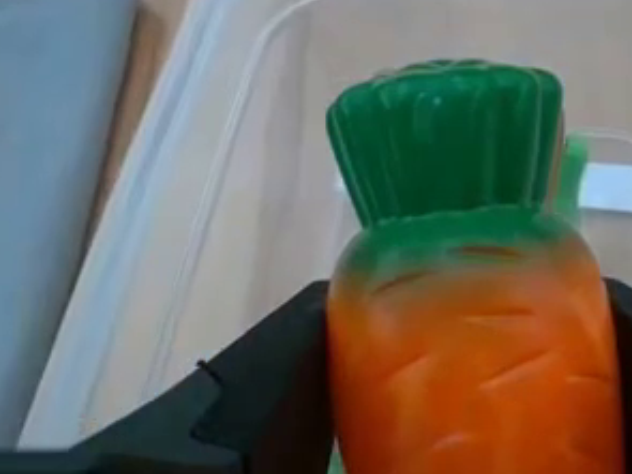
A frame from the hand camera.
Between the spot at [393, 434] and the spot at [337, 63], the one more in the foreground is the spot at [393, 434].
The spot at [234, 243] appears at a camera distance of 192 mm.
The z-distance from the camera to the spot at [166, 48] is 236 mm.
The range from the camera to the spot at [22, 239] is 202 mm.
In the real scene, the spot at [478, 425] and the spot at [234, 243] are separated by 121 mm, point to point.
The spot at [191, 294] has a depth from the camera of 190 mm.
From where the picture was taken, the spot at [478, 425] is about 80 mm away.
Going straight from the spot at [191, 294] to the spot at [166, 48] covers 93 mm.
